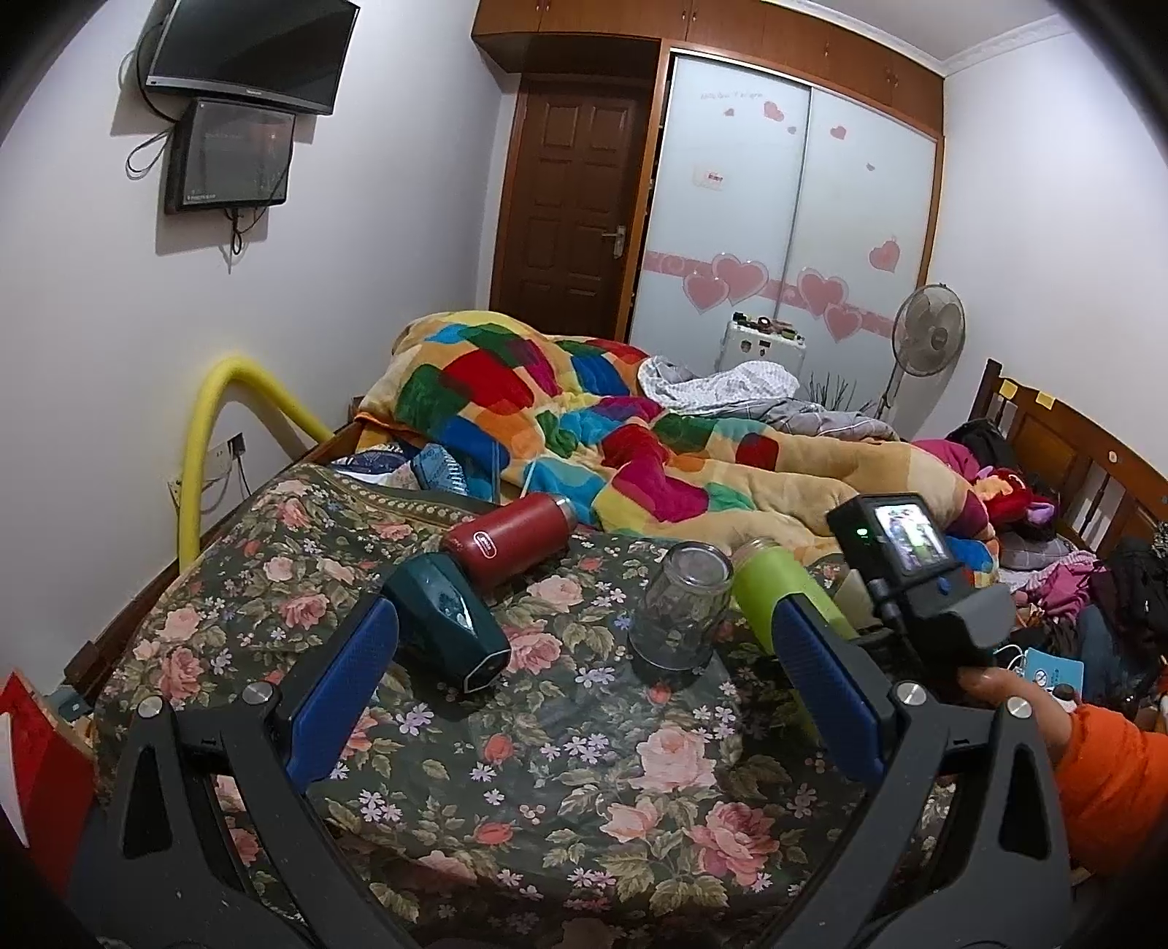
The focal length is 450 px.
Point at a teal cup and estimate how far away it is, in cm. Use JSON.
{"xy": [453, 628], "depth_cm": 27.0}
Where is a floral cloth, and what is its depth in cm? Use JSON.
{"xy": [555, 767], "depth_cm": 24.5}
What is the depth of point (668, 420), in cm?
92.2
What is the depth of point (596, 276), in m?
2.649
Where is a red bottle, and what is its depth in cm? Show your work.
Pixel: (512, 537)
Edge pixels: (495, 508), (531, 567)
Span in pixels = √((531 − 495)² + (567 − 508)²) = 69 px
Actual span ≈ 5.9 cm
Distance from the camera = focal length × actual span / span in pixels = 450 × 5.9 / 69 = 38.5 cm
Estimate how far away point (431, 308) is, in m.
2.234
